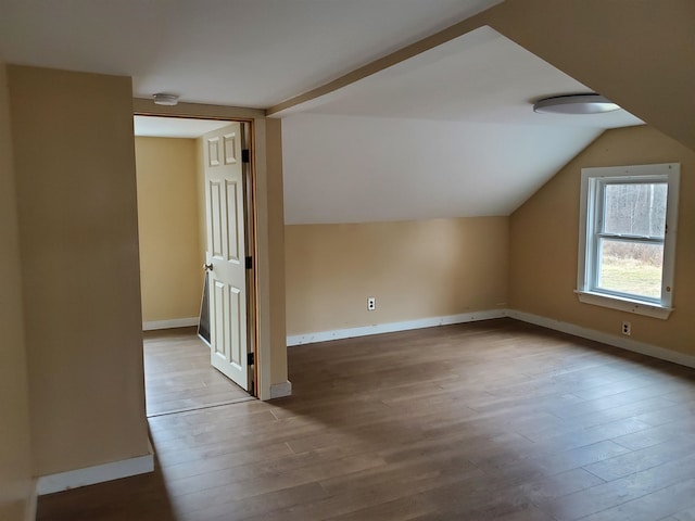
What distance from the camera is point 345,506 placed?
2.63 metres

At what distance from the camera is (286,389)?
4066 millimetres

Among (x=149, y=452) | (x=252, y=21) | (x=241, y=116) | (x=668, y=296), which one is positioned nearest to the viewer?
(x=252, y=21)

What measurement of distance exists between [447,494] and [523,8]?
7.28 feet

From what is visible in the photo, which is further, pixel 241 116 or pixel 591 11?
pixel 241 116

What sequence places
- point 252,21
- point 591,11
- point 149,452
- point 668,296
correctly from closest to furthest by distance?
1. point 591,11
2. point 252,21
3. point 149,452
4. point 668,296

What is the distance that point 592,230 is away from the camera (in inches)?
217

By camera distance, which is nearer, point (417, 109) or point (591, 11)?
point (591, 11)

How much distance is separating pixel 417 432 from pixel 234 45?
247 cm

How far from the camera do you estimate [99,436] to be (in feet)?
9.48

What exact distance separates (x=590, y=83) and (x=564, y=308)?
4738mm

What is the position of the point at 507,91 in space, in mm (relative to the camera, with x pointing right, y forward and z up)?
(991, 3383, 1045)

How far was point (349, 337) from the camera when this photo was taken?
567 centimetres

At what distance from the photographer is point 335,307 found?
561 cm

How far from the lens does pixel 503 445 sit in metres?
3.25

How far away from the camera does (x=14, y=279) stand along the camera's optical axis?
242cm

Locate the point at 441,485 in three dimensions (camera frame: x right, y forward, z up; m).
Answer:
(0.48, 2.81, -1.16)

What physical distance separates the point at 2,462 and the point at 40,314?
3.03 feet

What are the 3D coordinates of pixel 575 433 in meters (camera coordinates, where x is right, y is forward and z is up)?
(1.41, 3.40, -1.08)

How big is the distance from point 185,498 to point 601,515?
1991 mm

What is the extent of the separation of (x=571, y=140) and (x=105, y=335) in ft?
14.7

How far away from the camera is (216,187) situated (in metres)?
4.42

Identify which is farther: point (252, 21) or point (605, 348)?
point (605, 348)
